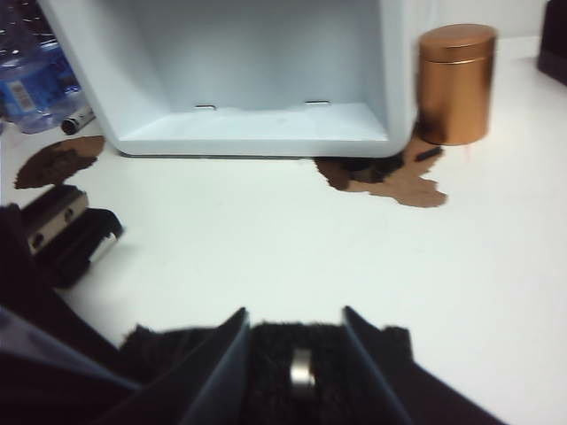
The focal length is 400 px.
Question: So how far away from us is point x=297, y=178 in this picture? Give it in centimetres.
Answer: Looks like 27 centimetres.

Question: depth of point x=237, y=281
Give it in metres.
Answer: Approximately 0.21 metres.

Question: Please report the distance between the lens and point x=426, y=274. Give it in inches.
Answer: Close to 7 inches.

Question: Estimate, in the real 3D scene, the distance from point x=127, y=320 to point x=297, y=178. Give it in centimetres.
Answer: 14 centimetres

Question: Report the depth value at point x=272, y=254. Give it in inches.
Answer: 9 inches or so.

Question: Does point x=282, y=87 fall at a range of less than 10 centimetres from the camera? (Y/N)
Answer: N

